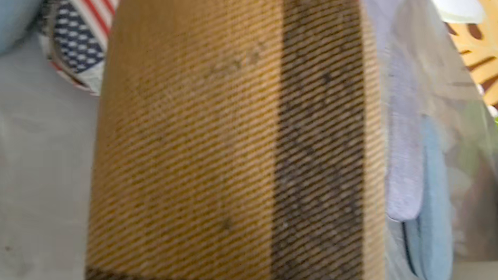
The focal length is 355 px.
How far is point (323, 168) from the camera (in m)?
0.068
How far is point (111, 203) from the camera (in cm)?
6.6
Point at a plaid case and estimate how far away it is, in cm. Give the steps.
Location: (234, 208)
Endpoints: (91, 195), (384, 198)
Apparent size = √((384 - 91)² + (198 - 195)²) = 293 px
Physical size ≈ 5.7 cm
Depth = focal length × physical size / apparent size = 355 × 5.7 / 293 = 6.9 cm
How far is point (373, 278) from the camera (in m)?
0.067
